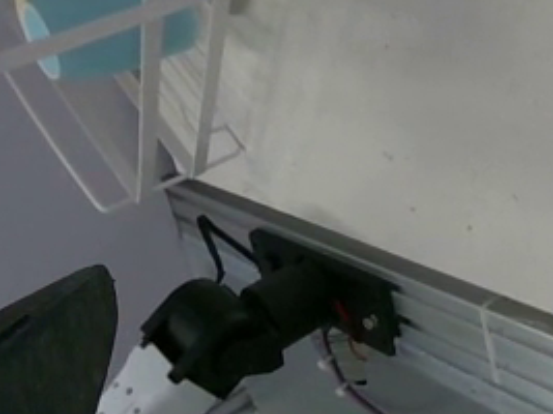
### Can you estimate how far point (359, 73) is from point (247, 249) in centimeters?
30.3 centimetres

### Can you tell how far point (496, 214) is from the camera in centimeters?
48.7 centimetres

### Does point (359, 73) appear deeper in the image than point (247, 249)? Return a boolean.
False

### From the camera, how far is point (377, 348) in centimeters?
66.7 centimetres

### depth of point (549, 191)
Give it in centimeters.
44.0 centimetres

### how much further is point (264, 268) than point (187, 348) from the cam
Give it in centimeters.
14.7 centimetres

